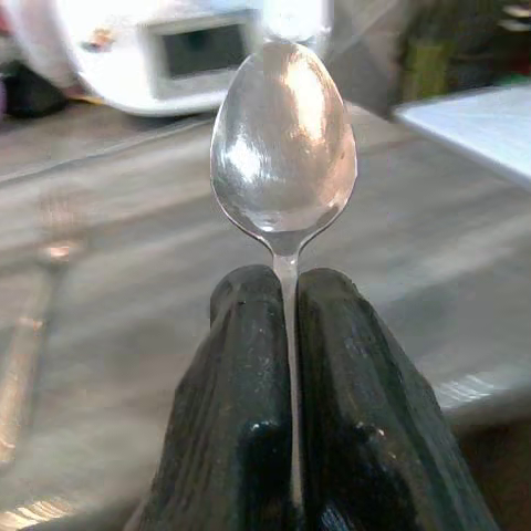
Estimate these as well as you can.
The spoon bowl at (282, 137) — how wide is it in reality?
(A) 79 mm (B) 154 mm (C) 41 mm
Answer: (C) 41 mm
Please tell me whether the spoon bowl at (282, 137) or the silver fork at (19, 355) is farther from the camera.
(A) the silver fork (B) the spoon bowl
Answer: (A) the silver fork
